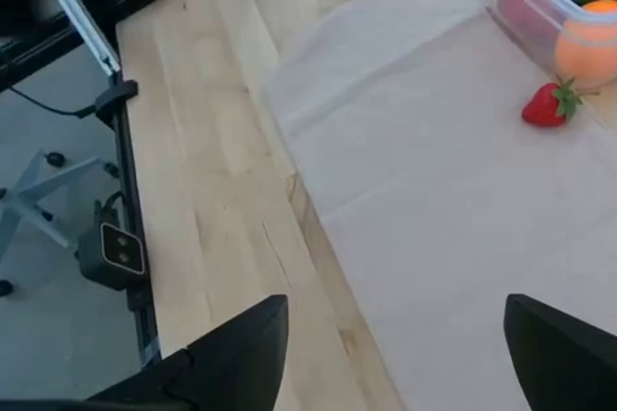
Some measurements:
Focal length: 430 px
Width across the red toy strawberry at pixel (548,111), please. Around 4.0 cm, I'd say.
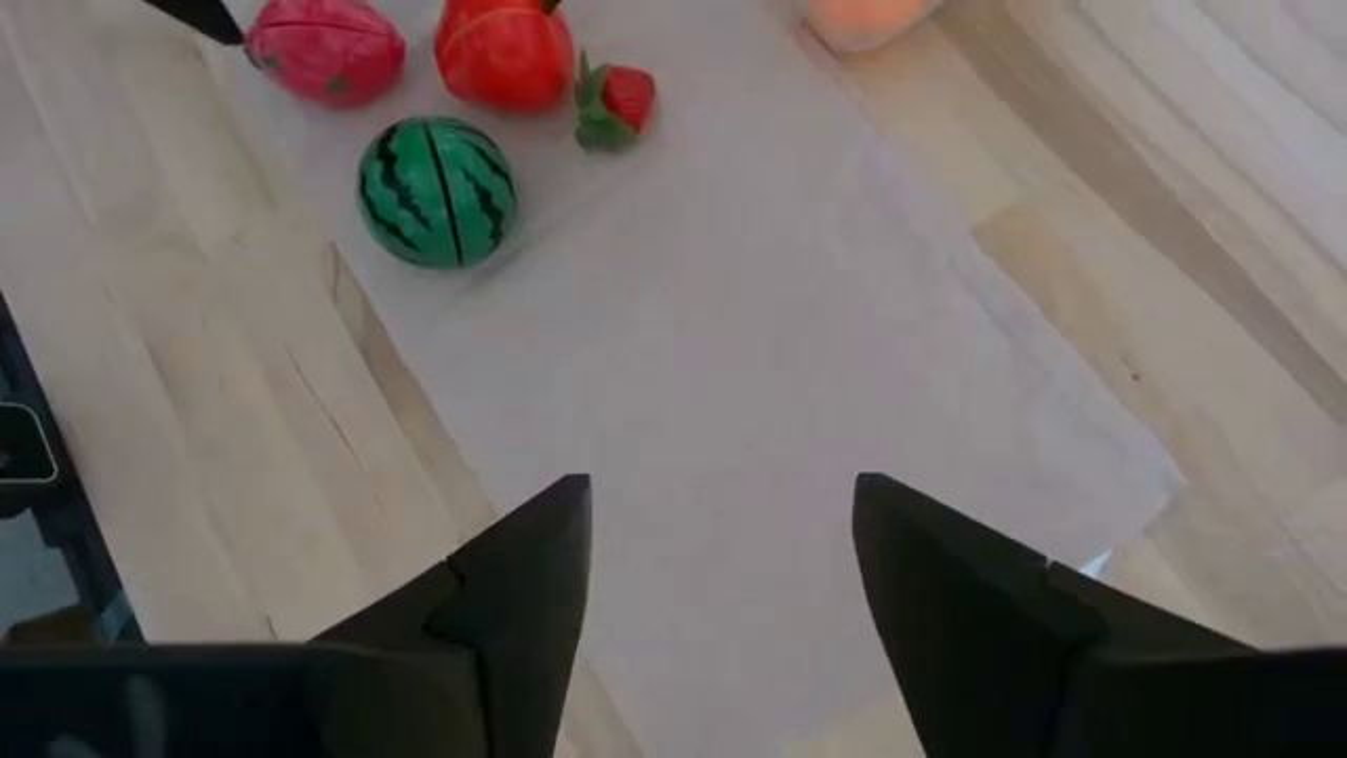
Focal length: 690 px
Width across the small strawberry at pixel (615,87), please. Around 3.2 cm, I'd say.
